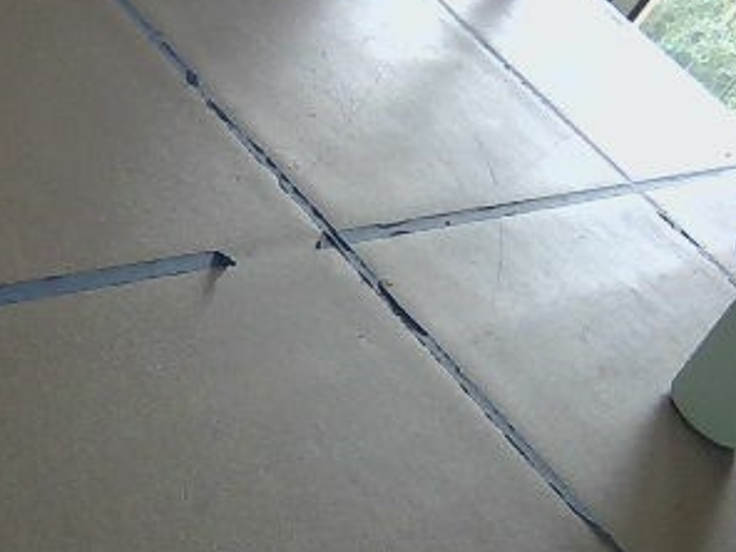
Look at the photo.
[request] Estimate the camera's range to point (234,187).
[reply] 61.3 cm
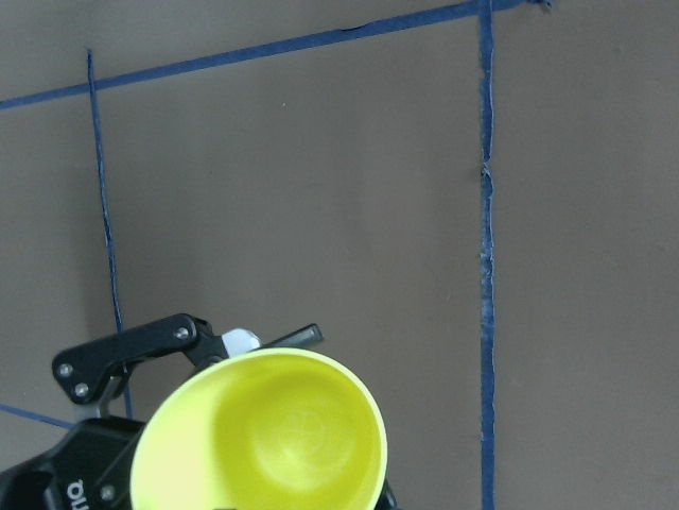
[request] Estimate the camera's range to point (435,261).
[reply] 37.3 cm
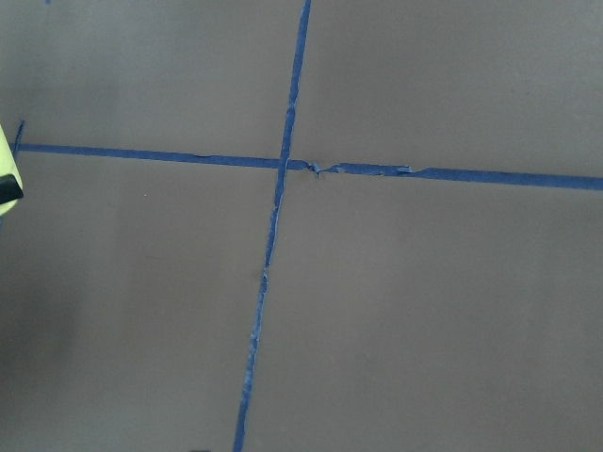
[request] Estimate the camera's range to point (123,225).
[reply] 49.8 cm
